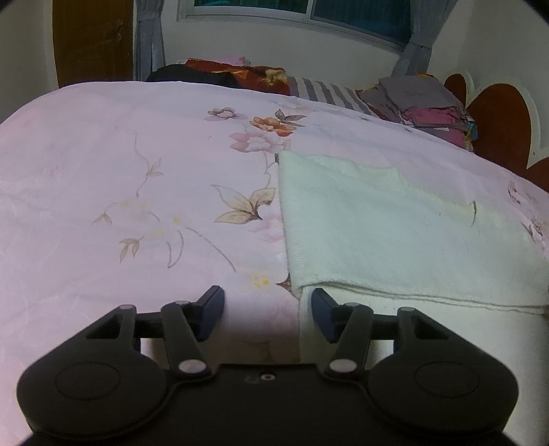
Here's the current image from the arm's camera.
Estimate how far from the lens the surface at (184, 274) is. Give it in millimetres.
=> 156 millimetres
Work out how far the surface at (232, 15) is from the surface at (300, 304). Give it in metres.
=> 1.808 metres
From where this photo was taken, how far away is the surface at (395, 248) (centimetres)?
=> 19.7 centimetres
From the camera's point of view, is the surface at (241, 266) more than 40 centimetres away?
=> No
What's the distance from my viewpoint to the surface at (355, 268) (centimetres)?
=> 17.7 centimetres
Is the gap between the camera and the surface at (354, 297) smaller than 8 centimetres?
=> No
